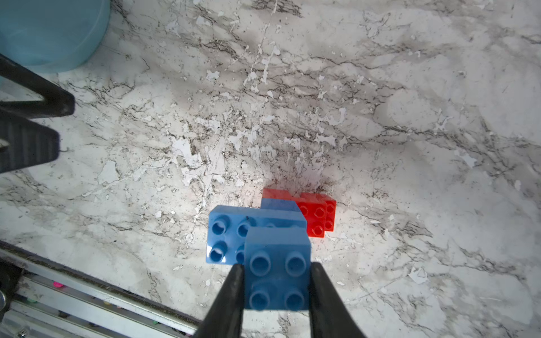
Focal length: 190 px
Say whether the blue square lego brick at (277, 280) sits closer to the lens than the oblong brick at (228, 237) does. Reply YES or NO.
YES

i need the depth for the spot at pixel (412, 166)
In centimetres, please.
~24.1 cm

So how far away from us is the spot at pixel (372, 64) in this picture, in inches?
~9.2 in

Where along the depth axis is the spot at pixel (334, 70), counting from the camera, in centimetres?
~23.3 cm

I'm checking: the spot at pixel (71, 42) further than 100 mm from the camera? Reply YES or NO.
YES

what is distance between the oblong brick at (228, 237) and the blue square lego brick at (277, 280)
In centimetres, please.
~4.2 cm

